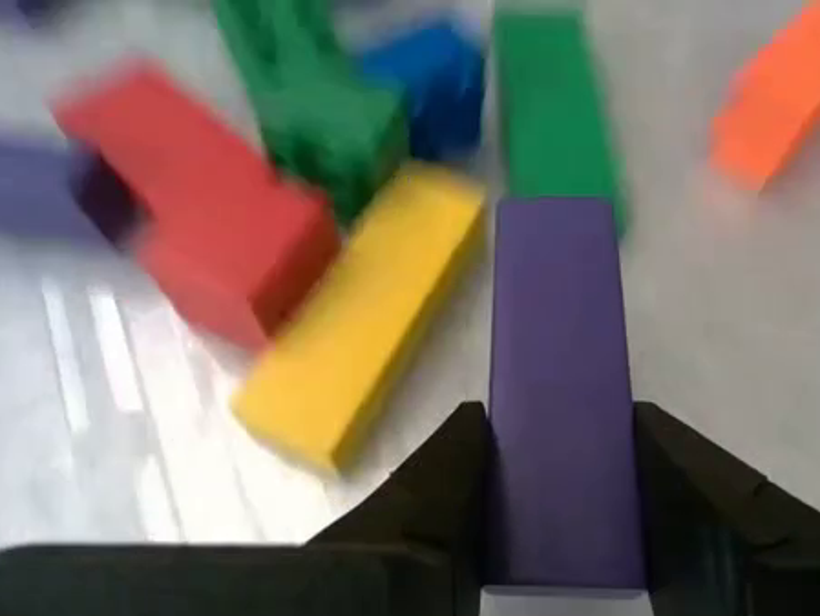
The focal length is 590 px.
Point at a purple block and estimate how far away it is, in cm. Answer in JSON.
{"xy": [563, 510], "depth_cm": 8.4}
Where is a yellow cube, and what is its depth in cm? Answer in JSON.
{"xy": [307, 401], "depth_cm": 12.3}
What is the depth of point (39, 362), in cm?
14.0
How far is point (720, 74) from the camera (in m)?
0.21
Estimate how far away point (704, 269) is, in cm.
16.7
